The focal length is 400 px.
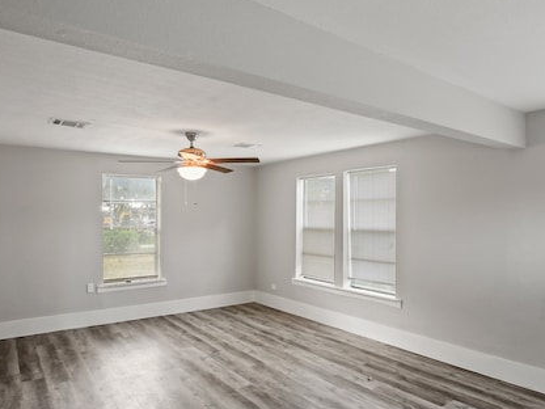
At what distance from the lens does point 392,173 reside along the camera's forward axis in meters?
5.07

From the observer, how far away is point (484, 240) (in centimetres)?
402

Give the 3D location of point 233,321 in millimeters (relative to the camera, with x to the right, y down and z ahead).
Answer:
(-582, 1789, 6002)

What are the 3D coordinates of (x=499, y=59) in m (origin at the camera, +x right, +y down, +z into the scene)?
(1.44, -0.91, 2.50)

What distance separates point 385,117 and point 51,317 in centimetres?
528

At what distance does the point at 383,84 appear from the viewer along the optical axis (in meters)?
2.42

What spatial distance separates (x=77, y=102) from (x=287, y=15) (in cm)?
220

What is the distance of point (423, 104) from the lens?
106 inches

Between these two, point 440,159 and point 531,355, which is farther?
point 440,159

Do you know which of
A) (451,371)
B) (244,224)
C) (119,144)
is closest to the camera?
(451,371)

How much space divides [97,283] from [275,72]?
5120mm

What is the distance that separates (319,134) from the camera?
4.59 metres

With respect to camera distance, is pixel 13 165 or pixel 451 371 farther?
pixel 13 165

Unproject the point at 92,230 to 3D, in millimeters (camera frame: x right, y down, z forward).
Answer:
(-2648, 385, 5937)

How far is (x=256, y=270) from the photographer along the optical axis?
7458 mm

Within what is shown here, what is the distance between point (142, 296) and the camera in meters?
6.29

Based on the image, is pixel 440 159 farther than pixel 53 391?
Yes

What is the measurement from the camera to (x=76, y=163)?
19.2ft

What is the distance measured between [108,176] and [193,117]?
9.59ft

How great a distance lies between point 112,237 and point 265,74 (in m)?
5.01

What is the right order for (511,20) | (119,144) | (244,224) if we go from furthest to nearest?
(244,224) → (119,144) → (511,20)

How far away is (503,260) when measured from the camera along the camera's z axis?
12.6ft

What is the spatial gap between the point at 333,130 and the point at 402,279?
79.0 inches
